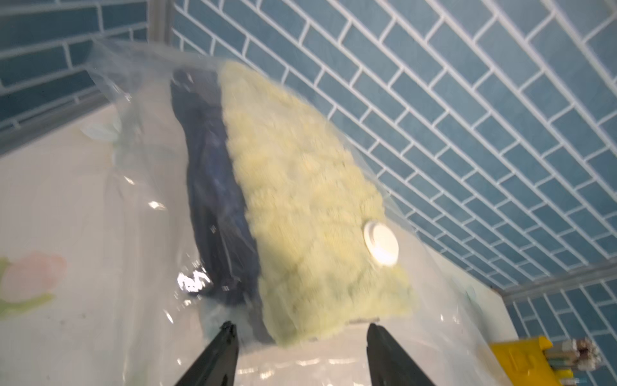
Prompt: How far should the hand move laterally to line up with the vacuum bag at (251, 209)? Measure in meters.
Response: 0.041 m to the left

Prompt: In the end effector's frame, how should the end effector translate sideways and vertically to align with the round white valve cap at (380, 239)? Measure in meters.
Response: 0.088 m to the right, 0.051 m down

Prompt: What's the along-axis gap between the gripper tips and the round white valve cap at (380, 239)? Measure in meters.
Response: Roughly 0.137 m

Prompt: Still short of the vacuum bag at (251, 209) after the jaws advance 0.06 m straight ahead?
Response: Yes

